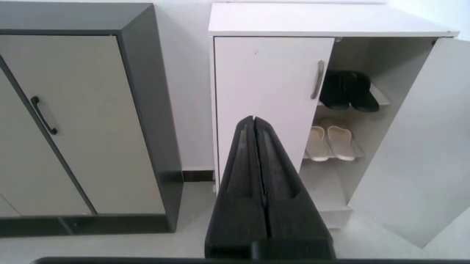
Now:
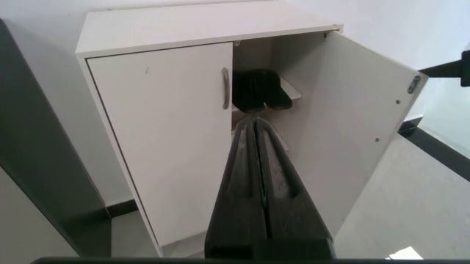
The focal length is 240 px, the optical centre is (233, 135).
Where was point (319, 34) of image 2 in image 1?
[427, 41]
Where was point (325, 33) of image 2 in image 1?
[435, 40]
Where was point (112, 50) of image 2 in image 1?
[235, 32]
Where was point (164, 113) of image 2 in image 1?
[259, 93]
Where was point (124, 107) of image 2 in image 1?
[230, 81]
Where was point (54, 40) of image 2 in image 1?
[182, 23]
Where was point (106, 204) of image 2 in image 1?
[182, 168]
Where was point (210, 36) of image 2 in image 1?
[317, 30]
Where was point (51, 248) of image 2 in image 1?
[145, 187]
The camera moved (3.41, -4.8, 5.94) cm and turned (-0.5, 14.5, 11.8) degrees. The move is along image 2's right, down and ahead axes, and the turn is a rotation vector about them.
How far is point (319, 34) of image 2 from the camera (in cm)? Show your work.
In image 1: (427, 41)
Lens distortion: small
Corrected for the turn = (427, 41) rotated by (0.5, -14.5, -11.8) degrees = (324, 25)
Disparity in y = 25 - 34 = -9 px, too small to triangulate
Depth ≈ 47.6 cm
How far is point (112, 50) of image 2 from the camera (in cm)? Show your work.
In image 1: (235, 32)
Lens distortion: small
Corrected for the turn = (235, 32) rotated by (0.5, -14.5, -11.8) degrees = (151, 33)
Disparity in x = 151 - 112 = 39 px
Pixels from centre = 151 - 233 = -82 px
Depth = (focal length * move right - pixels from centre * move ahead) / disparity = (240 * 3.41 - (-82) * 5.94) / 39 = (818.4 - (-487.08)) / 39 = 1305.48 / 39 = 33.5 cm
